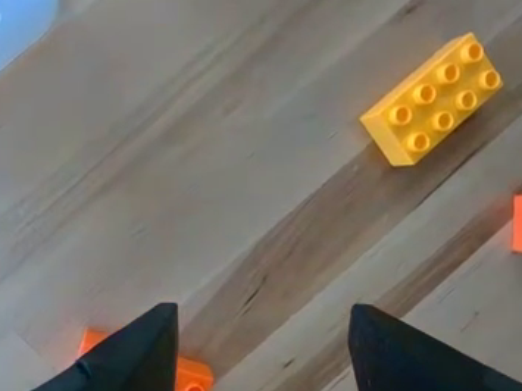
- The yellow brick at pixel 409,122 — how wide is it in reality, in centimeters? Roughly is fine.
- Best guess: 3 cm.
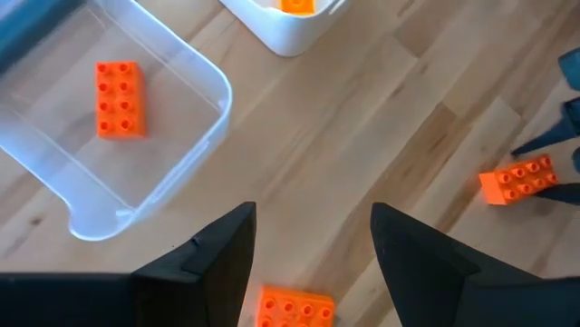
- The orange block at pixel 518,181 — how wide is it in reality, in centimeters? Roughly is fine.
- Best guess: 3 cm.
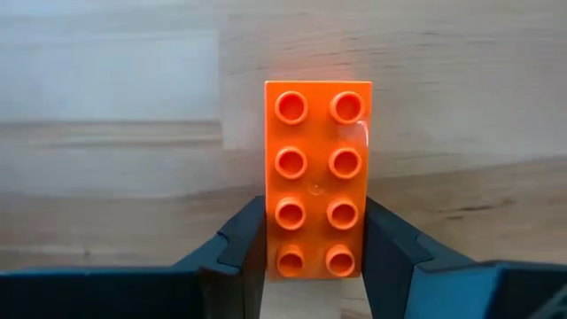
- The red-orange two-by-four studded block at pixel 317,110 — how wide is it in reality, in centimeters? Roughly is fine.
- Best guess: 3 cm.
